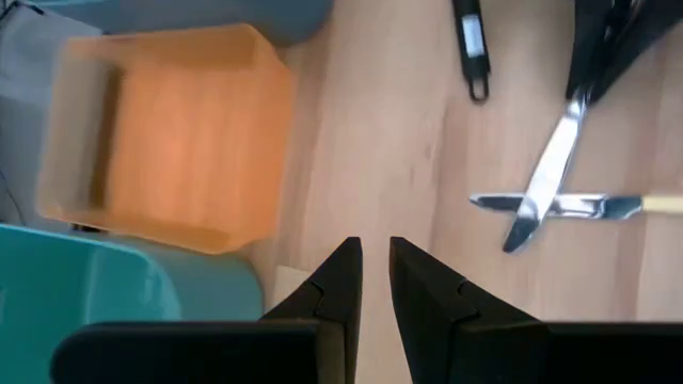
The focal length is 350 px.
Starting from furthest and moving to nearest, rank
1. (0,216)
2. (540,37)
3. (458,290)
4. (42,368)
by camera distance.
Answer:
(0,216), (42,368), (540,37), (458,290)

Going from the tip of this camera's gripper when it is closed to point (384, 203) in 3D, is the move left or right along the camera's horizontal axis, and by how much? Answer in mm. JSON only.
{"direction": "right", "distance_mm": 24}

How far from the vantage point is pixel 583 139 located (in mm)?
245

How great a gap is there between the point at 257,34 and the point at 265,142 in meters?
0.087

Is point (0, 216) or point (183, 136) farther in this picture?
point (0, 216)

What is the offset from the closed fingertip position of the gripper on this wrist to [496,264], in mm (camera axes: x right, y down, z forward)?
(105, 33, 150)

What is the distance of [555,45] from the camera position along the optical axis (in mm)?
255

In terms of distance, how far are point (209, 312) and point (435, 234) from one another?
7.01 inches

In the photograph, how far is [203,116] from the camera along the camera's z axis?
36.7cm

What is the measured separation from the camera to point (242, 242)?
29.8 cm

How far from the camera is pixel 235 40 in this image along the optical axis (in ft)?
0.973

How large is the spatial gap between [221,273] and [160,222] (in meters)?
0.151

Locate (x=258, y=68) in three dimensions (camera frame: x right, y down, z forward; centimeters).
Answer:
(-6.8, -10.0, 27.2)

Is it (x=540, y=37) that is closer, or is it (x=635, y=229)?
(x=635, y=229)

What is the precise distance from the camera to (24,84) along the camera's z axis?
47.7 centimetres

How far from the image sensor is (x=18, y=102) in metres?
0.480

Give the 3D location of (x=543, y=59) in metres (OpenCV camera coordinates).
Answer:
(0.149, -0.102, 0.257)

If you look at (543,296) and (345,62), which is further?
(345,62)

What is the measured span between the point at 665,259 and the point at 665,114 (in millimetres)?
97

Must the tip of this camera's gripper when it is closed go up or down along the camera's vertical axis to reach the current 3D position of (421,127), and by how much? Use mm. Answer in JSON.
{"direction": "up", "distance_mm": 75}

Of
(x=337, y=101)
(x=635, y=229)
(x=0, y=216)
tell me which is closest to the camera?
(x=635, y=229)

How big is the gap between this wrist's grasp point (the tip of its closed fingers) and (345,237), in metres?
0.194

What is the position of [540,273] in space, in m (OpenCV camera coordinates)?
(0.142, 0.057, 0.249)

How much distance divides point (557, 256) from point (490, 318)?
0.745 ft

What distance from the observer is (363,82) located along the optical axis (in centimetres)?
30.6

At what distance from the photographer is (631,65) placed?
0.236 m

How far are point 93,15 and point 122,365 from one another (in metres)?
0.361
